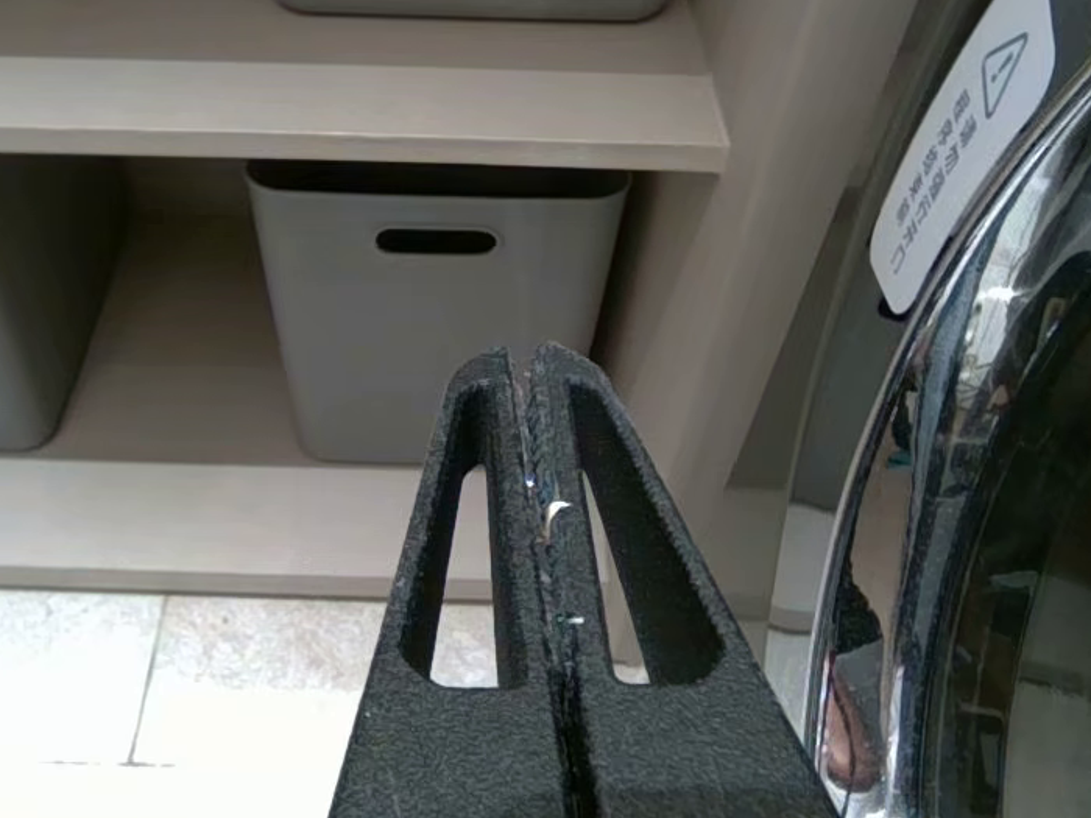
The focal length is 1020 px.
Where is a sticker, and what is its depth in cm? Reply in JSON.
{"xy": [993, 86], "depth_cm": 26.2}
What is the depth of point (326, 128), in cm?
51.0
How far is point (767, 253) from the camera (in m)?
0.484
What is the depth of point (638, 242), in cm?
69.4
